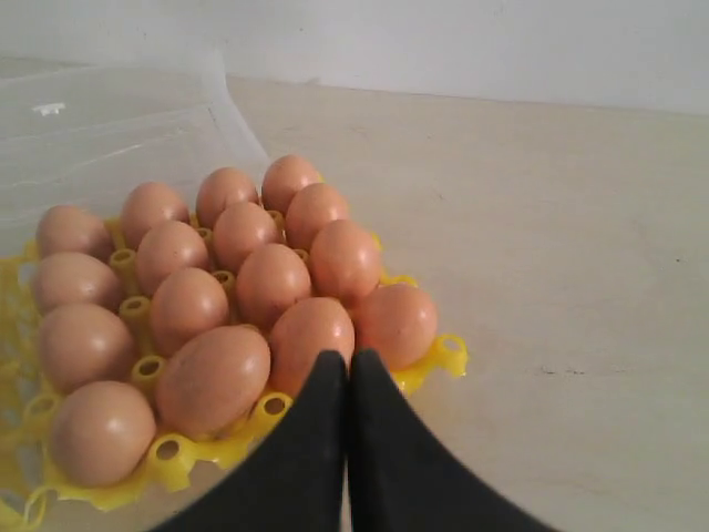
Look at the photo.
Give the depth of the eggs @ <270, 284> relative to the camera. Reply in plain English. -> Approximately 268 mm.
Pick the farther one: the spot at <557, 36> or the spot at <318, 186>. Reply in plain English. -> The spot at <557, 36>, I'd say.
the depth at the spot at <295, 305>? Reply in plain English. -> That's 255 mm.
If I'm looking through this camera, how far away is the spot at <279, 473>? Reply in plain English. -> Maybe 72 mm.
